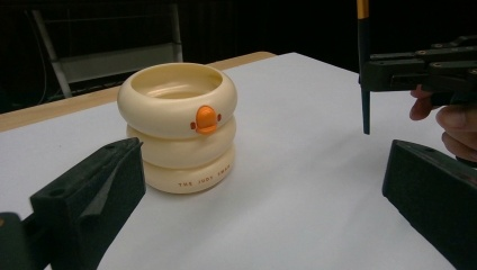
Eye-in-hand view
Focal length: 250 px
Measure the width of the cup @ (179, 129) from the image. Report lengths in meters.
About 0.095 meters
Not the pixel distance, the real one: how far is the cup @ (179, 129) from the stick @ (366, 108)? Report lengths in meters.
About 0.163 meters
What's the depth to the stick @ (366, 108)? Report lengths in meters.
About 0.216 meters
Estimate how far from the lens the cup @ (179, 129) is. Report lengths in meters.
About 0.185 meters
